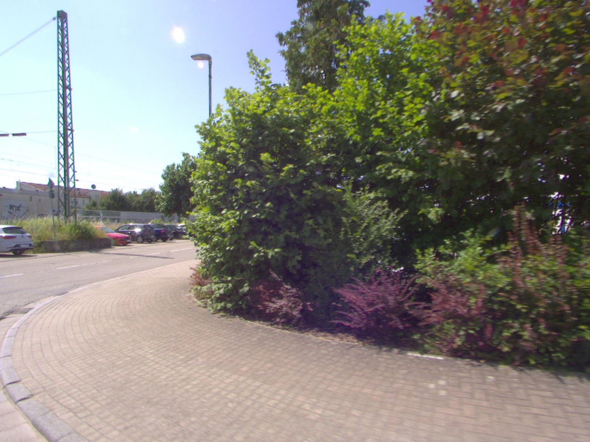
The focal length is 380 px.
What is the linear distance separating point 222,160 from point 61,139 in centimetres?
1987

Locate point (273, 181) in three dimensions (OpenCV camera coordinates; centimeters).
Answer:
(-31, -55, 556)

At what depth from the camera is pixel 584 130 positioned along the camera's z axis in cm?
372

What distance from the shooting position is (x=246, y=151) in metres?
5.82

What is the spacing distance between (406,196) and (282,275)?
2.34 meters

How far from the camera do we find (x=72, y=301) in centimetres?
756

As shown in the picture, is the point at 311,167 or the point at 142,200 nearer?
the point at 311,167

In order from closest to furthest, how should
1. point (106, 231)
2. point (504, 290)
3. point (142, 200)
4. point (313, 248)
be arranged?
point (504, 290) → point (313, 248) → point (106, 231) → point (142, 200)

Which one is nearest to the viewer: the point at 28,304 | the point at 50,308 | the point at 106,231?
the point at 50,308

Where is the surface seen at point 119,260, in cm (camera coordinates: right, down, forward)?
(-775, 165, 1652)

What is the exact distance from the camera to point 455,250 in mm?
4937

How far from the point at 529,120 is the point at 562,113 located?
54 centimetres

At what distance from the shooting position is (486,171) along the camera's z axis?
491 cm

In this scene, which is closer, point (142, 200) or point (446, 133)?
point (446, 133)

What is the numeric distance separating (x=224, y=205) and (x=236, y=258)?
873mm

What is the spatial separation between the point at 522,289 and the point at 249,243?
12.6 feet

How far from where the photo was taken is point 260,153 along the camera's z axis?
6.02 m

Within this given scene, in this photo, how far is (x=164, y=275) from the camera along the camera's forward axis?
11701 millimetres

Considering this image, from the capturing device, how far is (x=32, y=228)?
67.0 feet

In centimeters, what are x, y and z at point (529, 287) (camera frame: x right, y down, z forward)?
(219, 60, 360)

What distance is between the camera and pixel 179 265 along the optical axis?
1472cm

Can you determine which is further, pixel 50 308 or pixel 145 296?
pixel 145 296

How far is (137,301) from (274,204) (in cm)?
373
